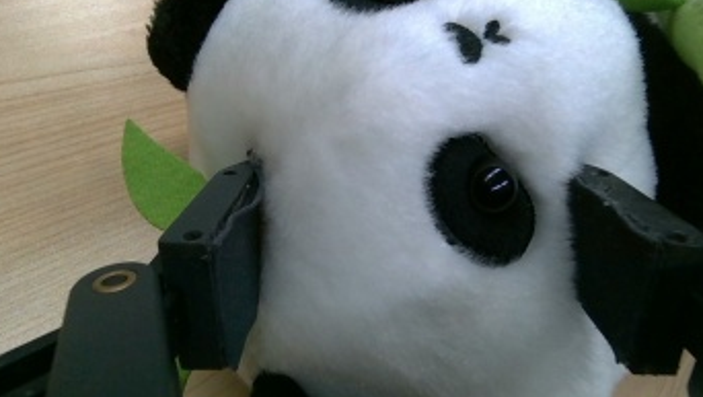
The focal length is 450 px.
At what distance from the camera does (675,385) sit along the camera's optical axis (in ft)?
0.603

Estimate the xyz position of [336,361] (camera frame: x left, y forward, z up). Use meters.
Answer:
(0.003, 0.083, -0.030)

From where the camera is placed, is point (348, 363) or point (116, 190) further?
point (116, 190)

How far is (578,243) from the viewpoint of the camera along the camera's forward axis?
0.081 metres

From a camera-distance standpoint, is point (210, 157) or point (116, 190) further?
point (116, 190)

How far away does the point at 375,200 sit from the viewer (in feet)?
0.255

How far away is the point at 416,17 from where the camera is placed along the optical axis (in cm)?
8.0

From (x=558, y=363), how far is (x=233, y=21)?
95 mm

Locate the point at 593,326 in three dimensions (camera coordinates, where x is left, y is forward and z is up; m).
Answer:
(-0.047, 0.086, -0.025)

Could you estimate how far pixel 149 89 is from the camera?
171 millimetres

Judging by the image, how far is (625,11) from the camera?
0.095 meters

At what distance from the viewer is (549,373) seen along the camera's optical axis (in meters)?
0.085

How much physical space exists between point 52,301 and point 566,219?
135 millimetres

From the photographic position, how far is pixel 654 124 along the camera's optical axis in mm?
90

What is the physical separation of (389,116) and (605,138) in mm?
42

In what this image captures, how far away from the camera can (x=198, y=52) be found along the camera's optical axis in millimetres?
103

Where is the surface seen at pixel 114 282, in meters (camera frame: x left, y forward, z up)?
(0.037, 0.070, -0.013)

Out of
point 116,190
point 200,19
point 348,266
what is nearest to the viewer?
point 348,266

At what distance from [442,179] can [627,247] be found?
3.1 cm

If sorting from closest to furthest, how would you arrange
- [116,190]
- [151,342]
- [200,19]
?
[151,342]
[200,19]
[116,190]

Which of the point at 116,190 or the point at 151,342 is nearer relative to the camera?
the point at 151,342

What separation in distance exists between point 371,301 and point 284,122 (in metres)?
0.037

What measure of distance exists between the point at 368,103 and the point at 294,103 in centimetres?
1.6
